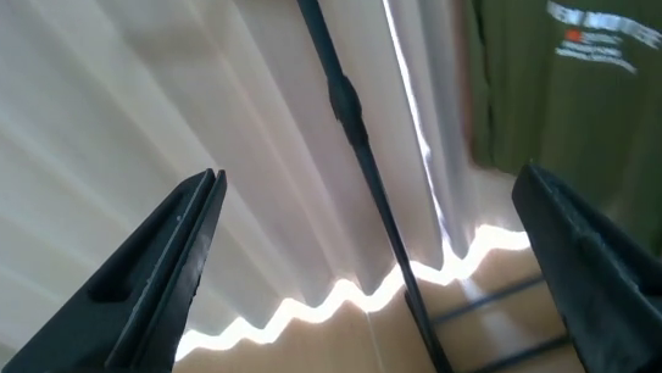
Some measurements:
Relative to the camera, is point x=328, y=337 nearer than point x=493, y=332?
No.
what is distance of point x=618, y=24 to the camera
45.4 cm.
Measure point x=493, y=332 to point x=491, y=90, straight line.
64.4 cm.
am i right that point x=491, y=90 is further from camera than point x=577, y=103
Yes.
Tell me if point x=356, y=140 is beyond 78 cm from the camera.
No.
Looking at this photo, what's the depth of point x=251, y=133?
78.7 cm.
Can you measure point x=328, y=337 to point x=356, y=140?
86.0 cm.
